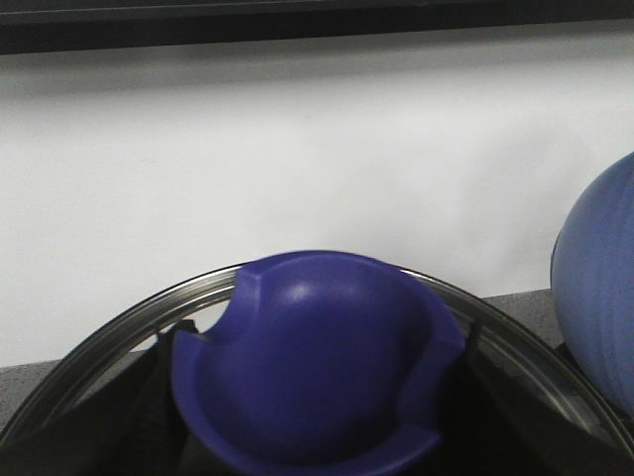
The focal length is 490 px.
In this image, the depth of the navy cup-shaped knob seen at (312,362) is roughly 10.7 cm.
Of the point at (242,188) and the point at (33,435), the shallower in depth is the point at (33,435).
Looking through the camera, the point at (473,230) is about 49.2 cm away.
The point at (562,152) has a depth from the camera of 46.1 cm.
The point at (584,40) is at a depth of 40.6 cm.
Comparing the point at (464,305) and the point at (64,384), the smaller distance from the camera belongs to the point at (64,384).
As the crow flies, the point at (464,305) to the navy cup-shaped knob seen at (312,362) is 9.5 cm.
